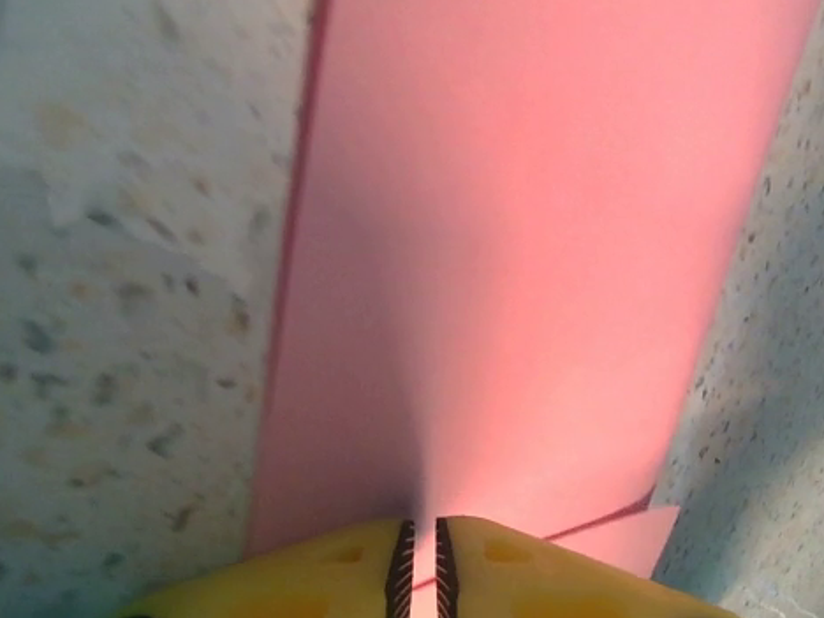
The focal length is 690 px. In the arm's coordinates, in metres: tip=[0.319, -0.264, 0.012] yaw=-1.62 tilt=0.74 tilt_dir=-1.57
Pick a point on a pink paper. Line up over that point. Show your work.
Pink paper: at (559, 58)
Spot straight below the gripper: (407, 535)
Gap right in the image: about 0.024 m
Gap up in the image: about 0.061 m
Image right, in the arm's axes = (cos(yaw), sin(yaw)) = (cos(-1.62), sin(-1.62)) = (-0.049, -0.999)
Image up, in the arm's axes = (-sin(yaw), cos(yaw)) = (0.999, -0.049)
Move = gap right * image right + gap up * image up = 0.024 * (-0.049, -0.999) + 0.061 * (0.999, -0.049) = (0.060, -0.027) m
Goal = tip + move = (0.319, -0.264) + (0.060, -0.027) = (0.379, -0.291) m
Distance to move = sqrt(0.060^2 + (-0.027)^2) = 0.066 m
Lined up before moving (within 0.02 m)? 0.066 >= 0.02, so no
